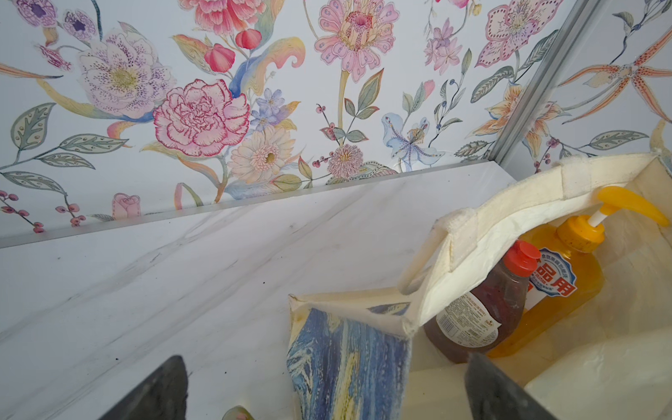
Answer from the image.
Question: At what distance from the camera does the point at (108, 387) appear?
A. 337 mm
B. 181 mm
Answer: A

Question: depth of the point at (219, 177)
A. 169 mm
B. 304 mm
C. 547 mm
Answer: C

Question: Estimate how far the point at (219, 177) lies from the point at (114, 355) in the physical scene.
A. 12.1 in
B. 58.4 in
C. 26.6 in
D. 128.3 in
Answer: A

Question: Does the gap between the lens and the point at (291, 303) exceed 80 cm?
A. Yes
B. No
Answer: B

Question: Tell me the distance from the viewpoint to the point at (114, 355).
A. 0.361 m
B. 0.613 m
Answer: A

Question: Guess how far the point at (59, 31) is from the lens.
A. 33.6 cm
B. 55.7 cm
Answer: A

